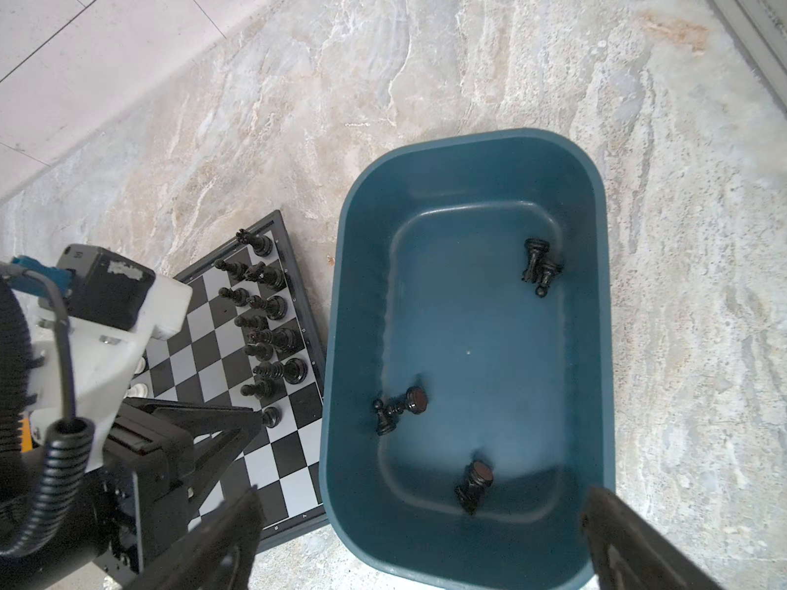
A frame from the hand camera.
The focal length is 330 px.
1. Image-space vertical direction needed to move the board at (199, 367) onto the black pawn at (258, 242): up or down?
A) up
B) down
A)
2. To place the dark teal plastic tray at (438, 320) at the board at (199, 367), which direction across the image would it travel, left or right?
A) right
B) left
B)
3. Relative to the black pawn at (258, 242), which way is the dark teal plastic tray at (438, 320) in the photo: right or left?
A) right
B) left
A)
